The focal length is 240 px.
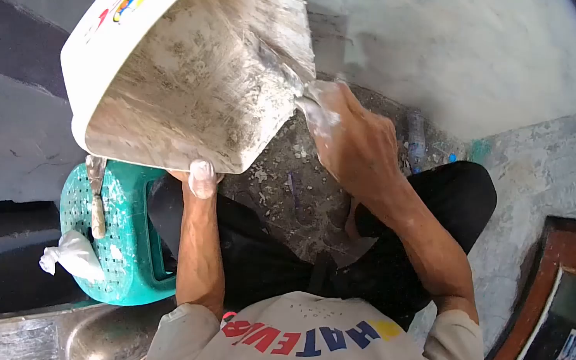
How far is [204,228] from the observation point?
1.040 feet

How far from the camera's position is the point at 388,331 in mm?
250

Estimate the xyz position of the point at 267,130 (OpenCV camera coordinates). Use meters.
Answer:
(-0.027, -0.065, 0.310)

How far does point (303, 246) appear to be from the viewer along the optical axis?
0.798 metres

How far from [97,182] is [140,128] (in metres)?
0.320

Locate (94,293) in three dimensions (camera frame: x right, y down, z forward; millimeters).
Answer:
(-416, 243, 347)

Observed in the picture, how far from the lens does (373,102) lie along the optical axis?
2.690 feet

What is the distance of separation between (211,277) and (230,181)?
1.642 feet

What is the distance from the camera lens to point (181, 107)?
12.00 inches

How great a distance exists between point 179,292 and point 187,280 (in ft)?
0.109

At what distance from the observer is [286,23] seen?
0.618 ft

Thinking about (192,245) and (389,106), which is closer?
(192,245)

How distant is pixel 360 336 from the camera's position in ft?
0.813

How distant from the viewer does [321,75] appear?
830 mm

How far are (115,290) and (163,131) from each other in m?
0.382

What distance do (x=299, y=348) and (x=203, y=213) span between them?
22.0 cm

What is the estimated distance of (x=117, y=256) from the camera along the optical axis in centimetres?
34.7

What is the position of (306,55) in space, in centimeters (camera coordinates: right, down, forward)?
(2.4, -13.8, 24.1)

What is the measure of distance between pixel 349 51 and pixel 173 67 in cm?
56.7
